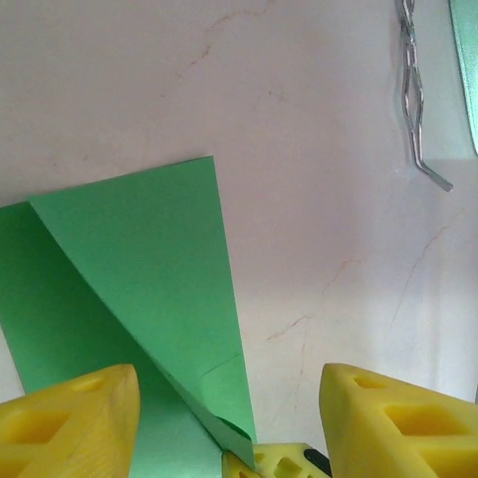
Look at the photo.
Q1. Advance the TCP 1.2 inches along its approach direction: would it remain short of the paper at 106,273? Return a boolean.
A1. true

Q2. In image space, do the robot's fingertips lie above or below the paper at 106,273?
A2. The robot's fingertips appear below the paper at 106,273 in the 2D image.

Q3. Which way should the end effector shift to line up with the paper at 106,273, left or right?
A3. Left for the paper at 106,273.

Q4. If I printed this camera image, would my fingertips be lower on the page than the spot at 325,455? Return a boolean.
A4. False.

